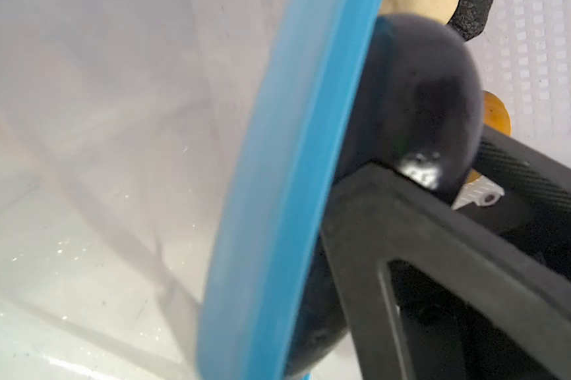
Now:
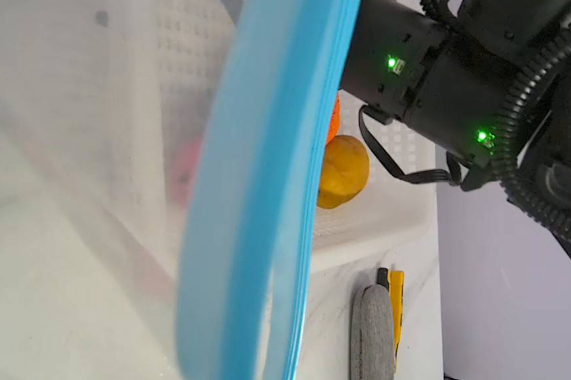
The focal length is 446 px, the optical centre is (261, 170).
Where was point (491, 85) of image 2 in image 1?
moved
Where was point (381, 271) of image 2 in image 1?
hidden
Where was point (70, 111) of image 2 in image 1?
[150, 52]
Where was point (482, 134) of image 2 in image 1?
moved
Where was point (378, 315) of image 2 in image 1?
hidden
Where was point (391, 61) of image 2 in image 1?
moved
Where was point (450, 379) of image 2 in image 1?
out of view
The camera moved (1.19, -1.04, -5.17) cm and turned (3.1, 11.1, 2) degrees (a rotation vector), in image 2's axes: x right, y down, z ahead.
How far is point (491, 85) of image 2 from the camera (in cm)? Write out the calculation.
Same point in image 1: it moved, so can't triangulate
Estimated depth ~ 22.0 cm
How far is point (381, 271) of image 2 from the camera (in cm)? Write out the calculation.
Same point in image 1: hidden, so can't triangulate
Estimated depth ~ 58.3 cm
